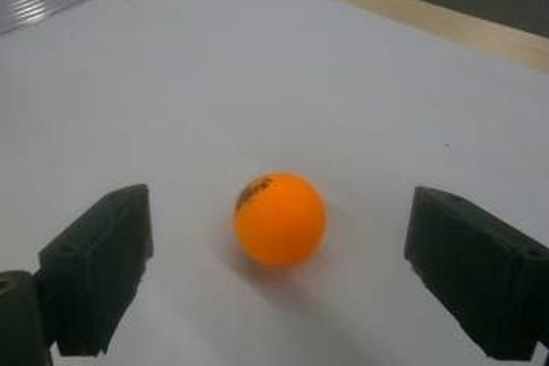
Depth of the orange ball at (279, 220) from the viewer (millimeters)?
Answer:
Roughly 134 mm
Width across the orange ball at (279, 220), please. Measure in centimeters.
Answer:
Roughly 3.9 cm
